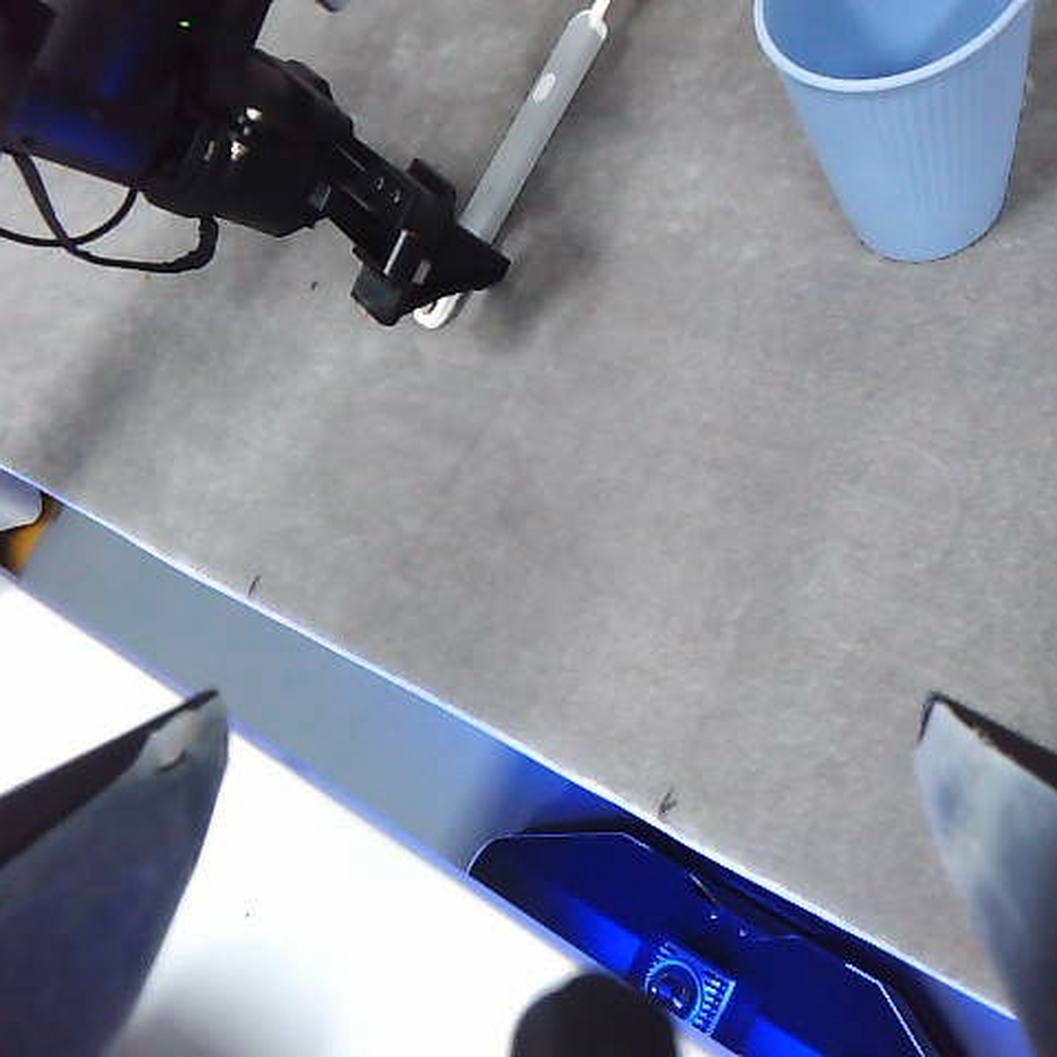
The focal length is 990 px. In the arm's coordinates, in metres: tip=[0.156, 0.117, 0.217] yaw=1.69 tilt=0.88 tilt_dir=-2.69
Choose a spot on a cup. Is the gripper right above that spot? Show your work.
Cup: at (903, 122)
Going straight down, the gripper lands at: (816, 884)
Offset right in the image ≈ 0.059 m
Offset up in the image ≈ 0.200 m
Image right, in the arm's axes = (cos(yaw), sin(yaw)) = (cos(1.69), sin(1.69)) = (-0.119, 0.993)
Image up, in the arm's axes = (-sin(yaw), cos(yaw)) = (-0.993, -0.119)
Move = offset right × image right + offset up × image up = 0.059 × (-0.119, 0.993) + 0.200 × (-0.993, -0.119) = (-0.206, 0.035) m
New position = tip + move = (0.156, 0.117) + (-0.206, 0.035) = (-0.050, 0.152) m
Length of the move = √((-0.206)² + 0.035²) = 0.209 m
Lined up (within 0.02 m)? 0.209 ≥ 0.02, so no
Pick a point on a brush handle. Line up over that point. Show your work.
Brush handle: at (520, 133)
Going straight down, the gripper lands at: (816, 884)
Offset right in the image ≈ -0.098 m
Offset up in the image ≈ 0.325 m
Image right, in the arm's axes = (cos(yaw), sin(yaw)) = (cos(1.69), sin(1.69)) = (-0.119, 0.993)
Image up, in the arm's axes = (-sin(yaw), cos(yaw)) = (-0.993, -0.119)
Move = offset right × image right + offset up × image up = -0.098 × (-0.119, 0.993) + 0.325 × (-0.993, -0.119) = (-0.311, -0.136) m
New position = tip + move = (0.156, 0.117) + (-0.311, -0.136) = (-0.155, -0.019) m
Length of the move = √((-0.311)² + (-0.136)²) = 0.339 m
Lined up to begin with (within 0.02 m)? 0.339 ≥ 0.02, so no
